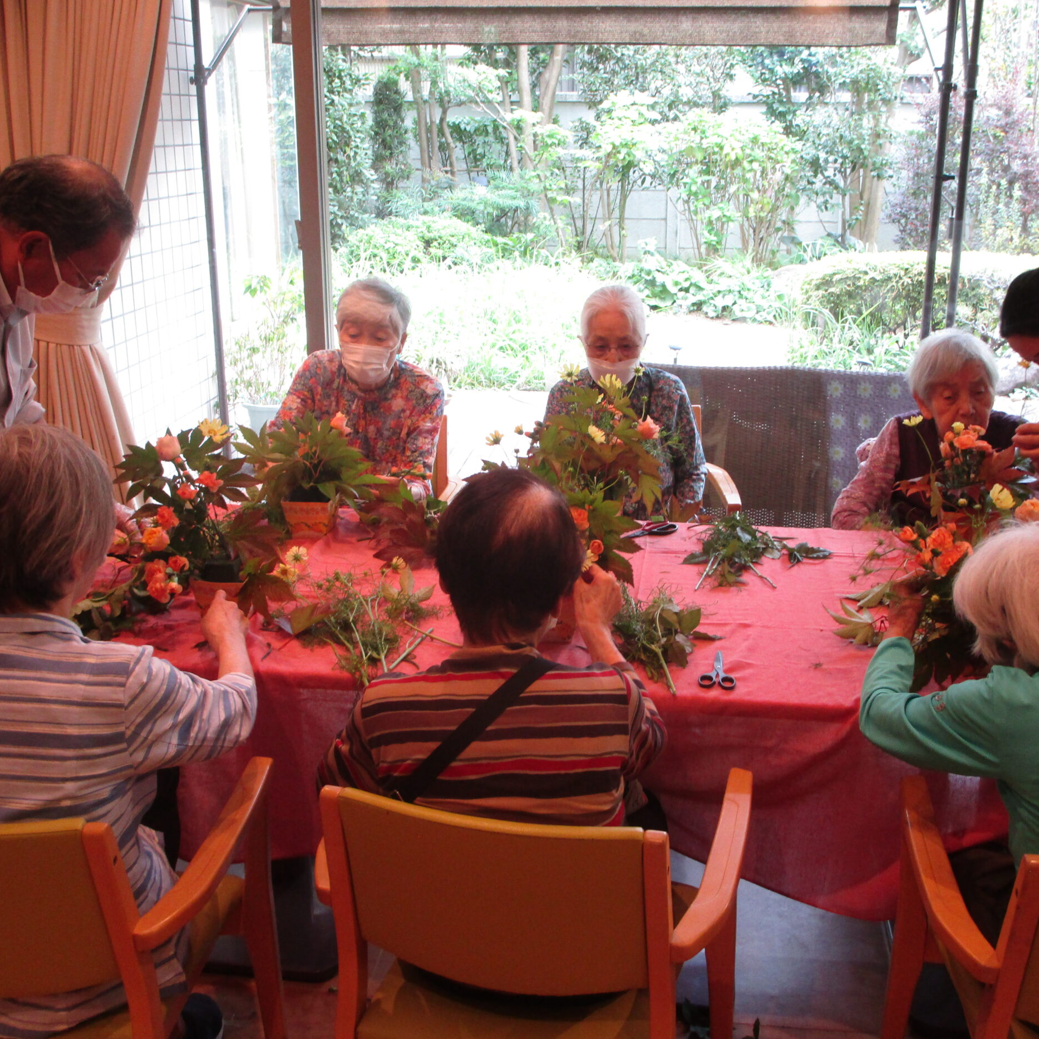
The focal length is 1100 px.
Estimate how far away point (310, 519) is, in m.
2.535
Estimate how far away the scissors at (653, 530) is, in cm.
267.2
